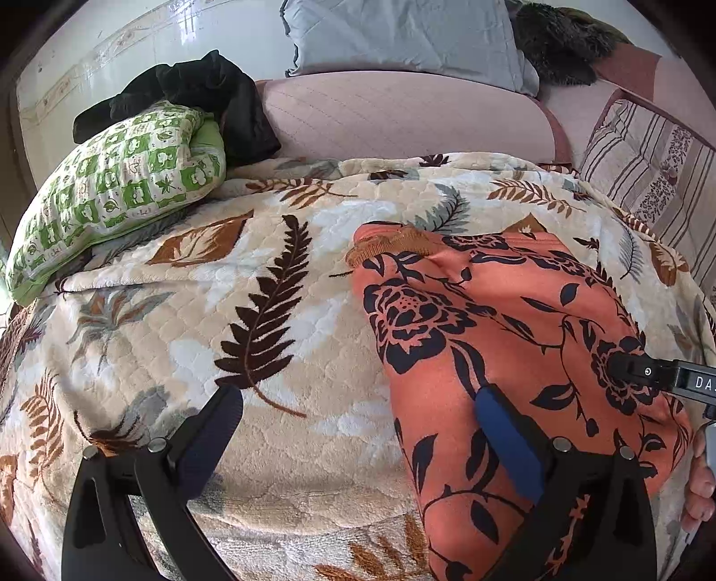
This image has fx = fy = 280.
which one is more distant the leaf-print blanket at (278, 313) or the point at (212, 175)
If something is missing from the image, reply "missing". point at (212, 175)
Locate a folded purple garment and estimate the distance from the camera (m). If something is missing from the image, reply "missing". missing
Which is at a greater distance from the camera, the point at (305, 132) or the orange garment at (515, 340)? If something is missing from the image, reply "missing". point at (305, 132)
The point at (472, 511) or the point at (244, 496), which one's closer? point at (472, 511)
